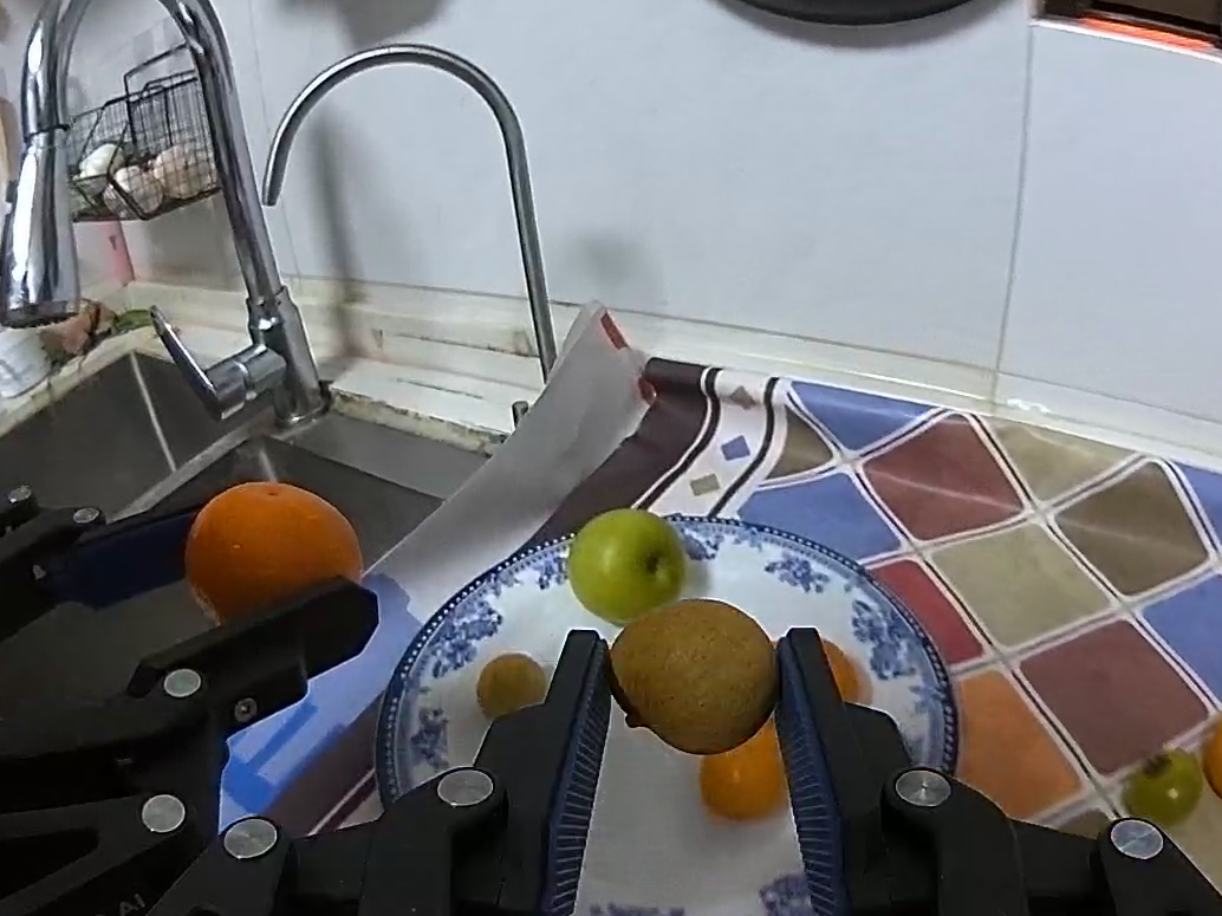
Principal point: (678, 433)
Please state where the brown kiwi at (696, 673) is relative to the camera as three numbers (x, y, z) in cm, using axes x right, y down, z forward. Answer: 0.1, 3.4, 10.9
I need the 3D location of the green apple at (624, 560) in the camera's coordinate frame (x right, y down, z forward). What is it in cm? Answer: -2.7, 4.3, 28.9
